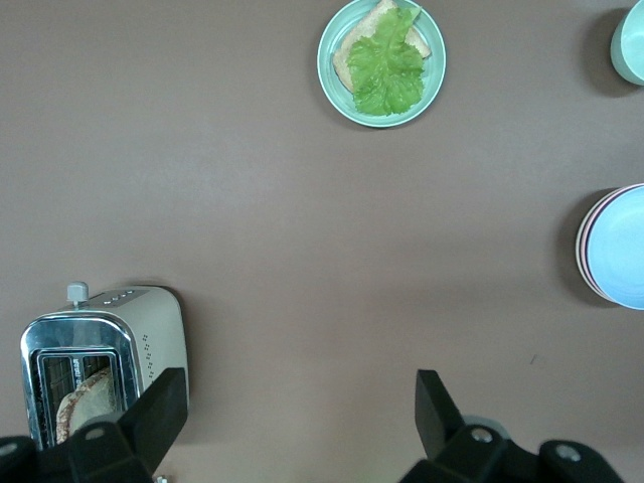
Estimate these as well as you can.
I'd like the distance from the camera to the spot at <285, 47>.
61.9 cm

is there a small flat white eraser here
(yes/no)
No

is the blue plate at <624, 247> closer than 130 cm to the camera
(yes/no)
Yes

